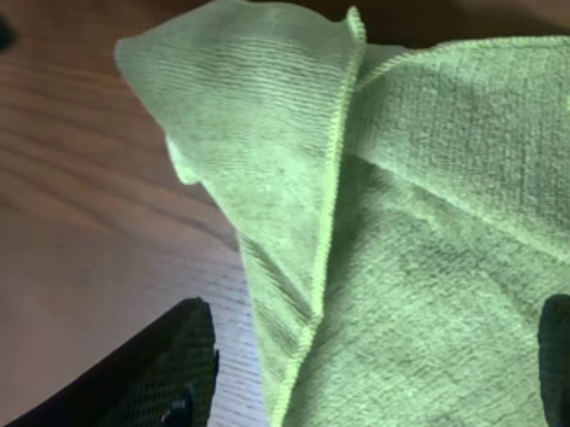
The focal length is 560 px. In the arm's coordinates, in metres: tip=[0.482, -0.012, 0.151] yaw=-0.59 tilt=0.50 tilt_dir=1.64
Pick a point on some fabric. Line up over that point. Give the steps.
Fabric: pixel (427, 178)
Where the gripper would land: (478, 210)
Error right in the image ≈ -0.020 m
Error up in the image ≈ 0.013 m
Image right, in the arm's axes = (cos(yaw), sin(yaw)) = (cos(-0.59), sin(-0.59)) = (0.831, -0.556)
Image up, in the arm's axes = (-sin(yaw), cos(yaw)) = (0.556, 0.831)
Move = error right × image right + error up × image up = -0.020 × (0.831, -0.556) + 0.013 × (0.556, 0.831) = (-0.009, 0.022) m
Goal = tip + move = (0.482, -0.012) + (-0.009, 0.022) = (0.473, 0.010) m
Distance to move = √((-0.009)² + 0.022²) = 0.024 m
Lined up before moving (within 0.02 m)? 0.024 ≥ 0.02, so no
